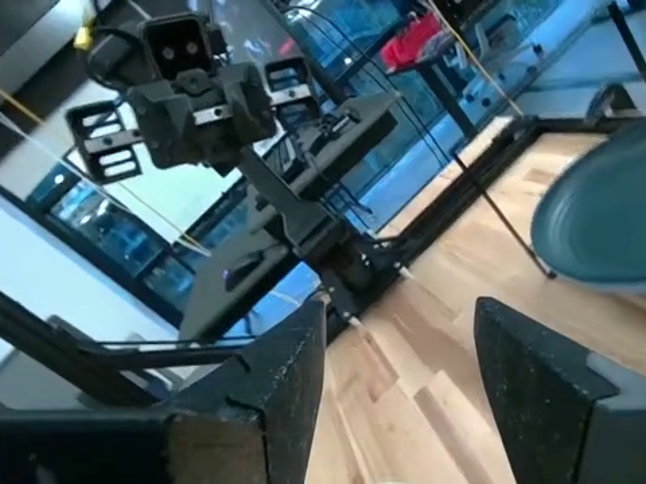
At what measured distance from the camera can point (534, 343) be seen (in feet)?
0.246

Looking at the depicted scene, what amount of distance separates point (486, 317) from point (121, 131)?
31.8 cm

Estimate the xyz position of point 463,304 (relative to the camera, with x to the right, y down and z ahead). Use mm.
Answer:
(170, 75, 513)

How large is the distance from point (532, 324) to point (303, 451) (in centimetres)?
5.1

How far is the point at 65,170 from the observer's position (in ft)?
10.774

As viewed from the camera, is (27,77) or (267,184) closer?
(267,184)

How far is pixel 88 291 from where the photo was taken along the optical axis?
330.9cm

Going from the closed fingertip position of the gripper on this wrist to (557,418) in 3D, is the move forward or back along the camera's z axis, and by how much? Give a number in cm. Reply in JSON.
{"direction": "back", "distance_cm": 4.2}

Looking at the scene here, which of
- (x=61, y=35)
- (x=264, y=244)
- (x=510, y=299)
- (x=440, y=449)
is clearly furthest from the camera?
(x=61, y=35)

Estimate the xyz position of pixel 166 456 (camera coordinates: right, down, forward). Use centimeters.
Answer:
(-1.3, 1.8, 3.7)

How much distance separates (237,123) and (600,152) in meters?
0.330

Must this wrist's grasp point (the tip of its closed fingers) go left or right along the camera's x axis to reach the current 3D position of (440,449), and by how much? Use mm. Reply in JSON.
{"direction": "right", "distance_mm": 89}

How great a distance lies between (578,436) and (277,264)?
0.943 m

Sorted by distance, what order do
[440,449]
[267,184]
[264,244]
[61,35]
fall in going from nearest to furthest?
[440,449] → [267,184] → [264,244] → [61,35]

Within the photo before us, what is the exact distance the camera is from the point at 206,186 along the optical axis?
3.135 meters

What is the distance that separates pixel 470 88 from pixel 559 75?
2.301 ft

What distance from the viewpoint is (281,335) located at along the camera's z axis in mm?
82

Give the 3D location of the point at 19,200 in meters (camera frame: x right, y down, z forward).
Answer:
(-2.179, -0.296, 3.321)

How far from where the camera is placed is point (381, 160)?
351.3 centimetres

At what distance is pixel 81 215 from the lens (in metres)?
3.327

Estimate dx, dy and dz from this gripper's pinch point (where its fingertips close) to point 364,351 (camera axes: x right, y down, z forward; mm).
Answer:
(37, 132, 488)

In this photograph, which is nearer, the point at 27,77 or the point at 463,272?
the point at 463,272

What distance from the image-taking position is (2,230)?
313.3 centimetres

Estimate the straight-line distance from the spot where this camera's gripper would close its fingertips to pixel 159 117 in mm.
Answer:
264

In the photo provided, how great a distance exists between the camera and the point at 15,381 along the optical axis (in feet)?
6.879

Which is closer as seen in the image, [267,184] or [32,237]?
[267,184]

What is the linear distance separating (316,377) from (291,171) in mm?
954
